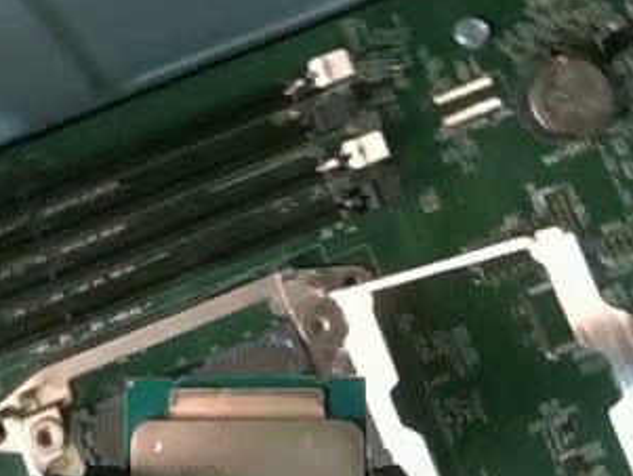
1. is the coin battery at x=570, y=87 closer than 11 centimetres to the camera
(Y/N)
N
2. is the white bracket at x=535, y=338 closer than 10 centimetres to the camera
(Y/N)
N
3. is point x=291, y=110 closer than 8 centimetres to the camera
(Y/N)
N
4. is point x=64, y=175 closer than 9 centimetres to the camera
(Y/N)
N
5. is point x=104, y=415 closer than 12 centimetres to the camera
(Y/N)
N
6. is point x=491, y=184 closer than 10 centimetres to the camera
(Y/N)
N
